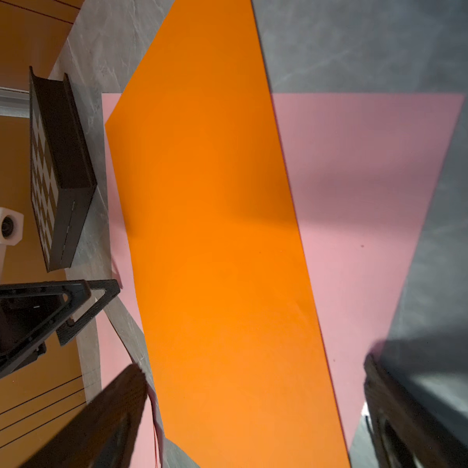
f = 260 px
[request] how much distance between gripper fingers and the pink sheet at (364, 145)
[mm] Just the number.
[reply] 86
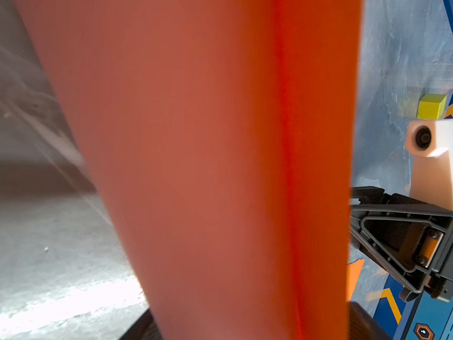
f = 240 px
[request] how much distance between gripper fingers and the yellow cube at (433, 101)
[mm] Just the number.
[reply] 433
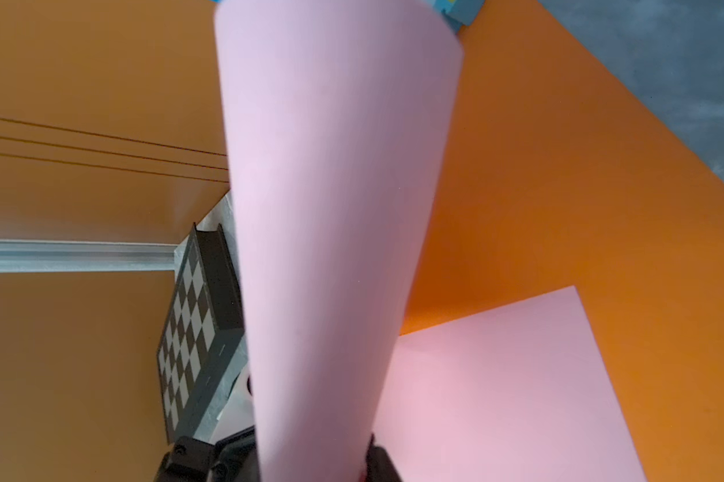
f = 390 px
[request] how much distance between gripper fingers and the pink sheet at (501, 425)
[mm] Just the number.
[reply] 137
